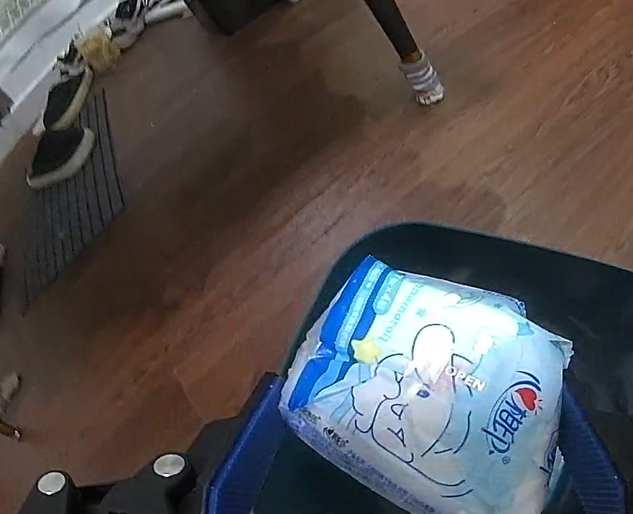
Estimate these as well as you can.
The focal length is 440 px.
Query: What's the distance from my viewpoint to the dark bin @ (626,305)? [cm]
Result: 22 cm
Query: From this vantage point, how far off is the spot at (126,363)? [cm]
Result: 69 cm
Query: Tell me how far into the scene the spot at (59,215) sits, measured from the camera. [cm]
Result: 95 cm
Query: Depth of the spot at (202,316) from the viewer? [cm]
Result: 66 cm
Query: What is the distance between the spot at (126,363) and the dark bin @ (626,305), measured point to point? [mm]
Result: 711 mm
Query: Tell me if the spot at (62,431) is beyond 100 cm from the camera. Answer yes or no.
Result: no
